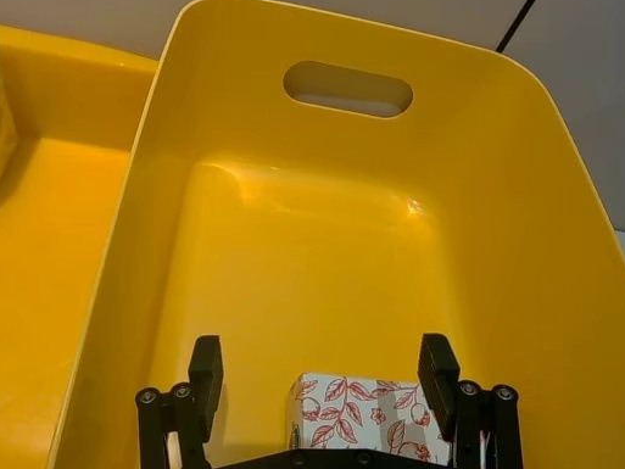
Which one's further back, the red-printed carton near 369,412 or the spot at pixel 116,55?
the spot at pixel 116,55

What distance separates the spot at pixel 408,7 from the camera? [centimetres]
26.1 centimeters

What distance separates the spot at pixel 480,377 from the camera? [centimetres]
27.8 centimeters

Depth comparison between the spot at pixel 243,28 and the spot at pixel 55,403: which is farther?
the spot at pixel 243,28

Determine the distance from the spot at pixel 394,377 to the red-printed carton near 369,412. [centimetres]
5.5 centimeters

